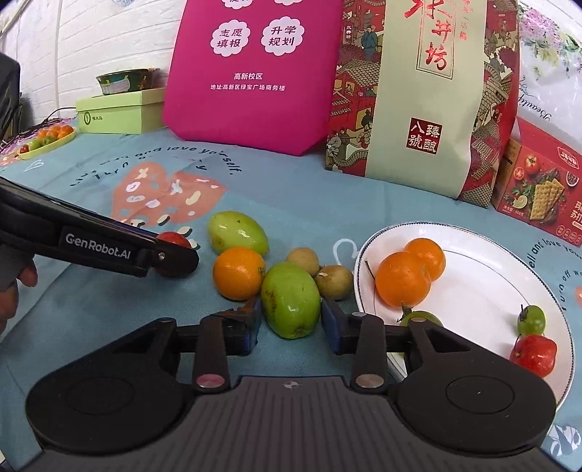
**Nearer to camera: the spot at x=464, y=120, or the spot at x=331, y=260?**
The spot at x=331, y=260 is closer to the camera.

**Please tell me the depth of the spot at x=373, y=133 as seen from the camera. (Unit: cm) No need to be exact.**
Looks like 31 cm.

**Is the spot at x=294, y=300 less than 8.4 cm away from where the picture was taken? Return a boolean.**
false

